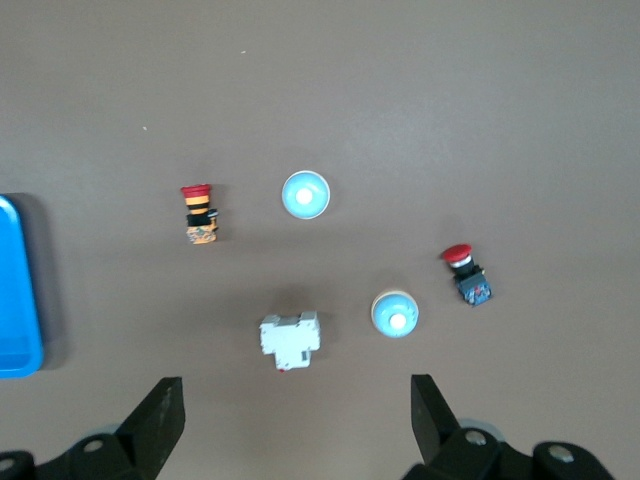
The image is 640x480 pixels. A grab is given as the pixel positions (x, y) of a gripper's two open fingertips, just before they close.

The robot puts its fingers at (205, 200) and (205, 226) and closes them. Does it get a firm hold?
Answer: No

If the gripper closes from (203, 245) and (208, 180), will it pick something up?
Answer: Yes

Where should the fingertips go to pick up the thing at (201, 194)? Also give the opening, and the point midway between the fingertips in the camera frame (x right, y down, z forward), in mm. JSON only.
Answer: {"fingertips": [[183, 216], [225, 210]], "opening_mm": 59, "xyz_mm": [-160, -38, 528]}

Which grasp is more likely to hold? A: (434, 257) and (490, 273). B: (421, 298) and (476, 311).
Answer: A

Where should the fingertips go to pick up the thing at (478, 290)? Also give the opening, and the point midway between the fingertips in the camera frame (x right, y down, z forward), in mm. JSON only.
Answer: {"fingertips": [[445, 282], [486, 263]], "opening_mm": 59, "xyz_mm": [196, 43, 526]}

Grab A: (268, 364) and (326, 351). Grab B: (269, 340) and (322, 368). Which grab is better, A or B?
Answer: A

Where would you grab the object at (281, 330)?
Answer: [[260, 345], [317, 352]]

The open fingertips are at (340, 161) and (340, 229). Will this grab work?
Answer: No

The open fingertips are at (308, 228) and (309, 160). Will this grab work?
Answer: Yes

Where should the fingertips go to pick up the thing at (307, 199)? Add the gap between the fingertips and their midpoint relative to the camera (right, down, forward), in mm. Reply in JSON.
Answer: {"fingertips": [[292, 166], [319, 222]], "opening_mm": 82, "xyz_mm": [-21, -62, 515]}

